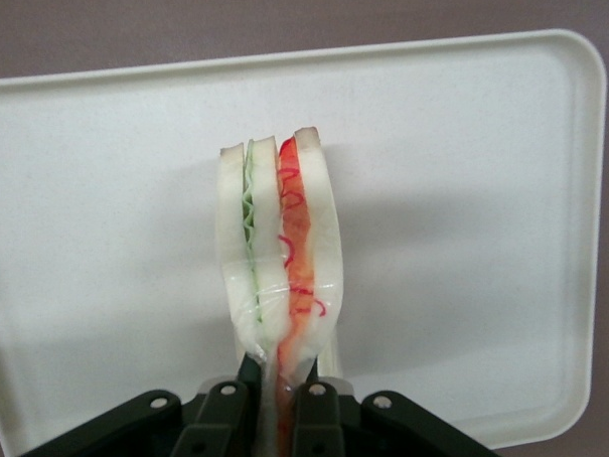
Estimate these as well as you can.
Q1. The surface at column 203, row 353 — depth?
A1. 246 mm

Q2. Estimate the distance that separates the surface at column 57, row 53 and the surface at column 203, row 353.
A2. 188 mm

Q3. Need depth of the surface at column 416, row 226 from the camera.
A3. 241 mm

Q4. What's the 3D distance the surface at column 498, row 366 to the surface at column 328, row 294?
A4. 195 mm

